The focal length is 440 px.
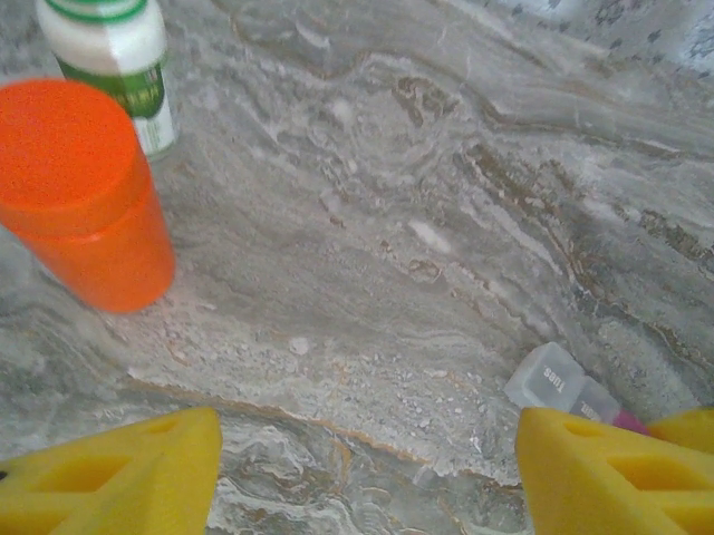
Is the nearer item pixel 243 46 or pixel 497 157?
pixel 243 46

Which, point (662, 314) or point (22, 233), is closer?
point (22, 233)

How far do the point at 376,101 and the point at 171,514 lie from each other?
0.305 m

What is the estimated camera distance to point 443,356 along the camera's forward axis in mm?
265

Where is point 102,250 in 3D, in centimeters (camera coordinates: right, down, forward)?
(-9.6, -0.7, 15.9)

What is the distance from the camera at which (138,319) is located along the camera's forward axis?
0.226 meters

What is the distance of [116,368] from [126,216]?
9.8cm

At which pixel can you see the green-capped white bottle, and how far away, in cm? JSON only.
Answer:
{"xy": [113, 56], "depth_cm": 18.8}

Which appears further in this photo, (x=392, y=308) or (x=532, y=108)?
(x=532, y=108)

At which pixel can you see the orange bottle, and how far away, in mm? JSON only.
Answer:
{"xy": [85, 188], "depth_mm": 135}

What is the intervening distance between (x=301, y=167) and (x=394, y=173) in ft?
0.212

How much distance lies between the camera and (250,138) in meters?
0.285

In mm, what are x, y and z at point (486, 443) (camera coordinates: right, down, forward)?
(72, 101, 252)

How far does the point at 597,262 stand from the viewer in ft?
1.069

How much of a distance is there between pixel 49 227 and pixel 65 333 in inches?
4.00

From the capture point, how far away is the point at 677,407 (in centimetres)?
29.7

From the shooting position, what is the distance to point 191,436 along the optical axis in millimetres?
79

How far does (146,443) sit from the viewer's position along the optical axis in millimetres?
73

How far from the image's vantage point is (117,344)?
219 mm
